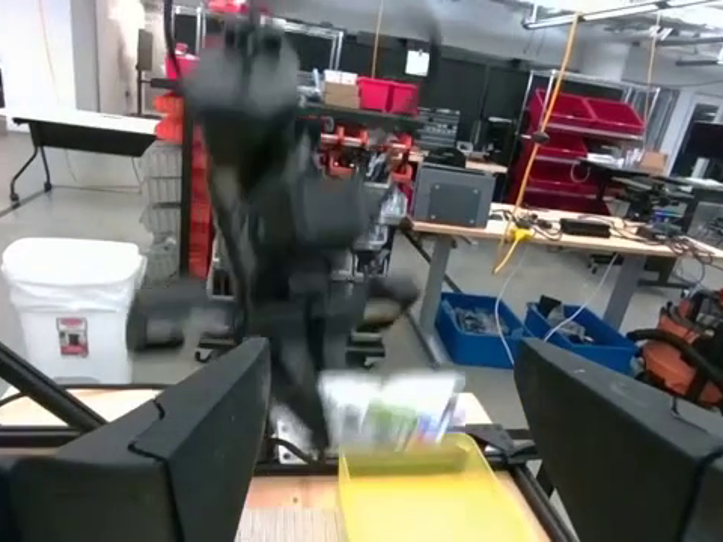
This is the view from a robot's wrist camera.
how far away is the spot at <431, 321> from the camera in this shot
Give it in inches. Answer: Approx. 111.2 in
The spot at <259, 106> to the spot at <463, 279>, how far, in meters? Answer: Approx. 3.516 m
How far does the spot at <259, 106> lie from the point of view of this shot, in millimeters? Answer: Approx. 262 mm
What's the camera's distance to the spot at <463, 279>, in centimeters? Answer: Approx. 367.9 cm
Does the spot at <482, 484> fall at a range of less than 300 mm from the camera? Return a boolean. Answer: False
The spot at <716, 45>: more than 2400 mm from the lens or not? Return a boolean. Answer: True
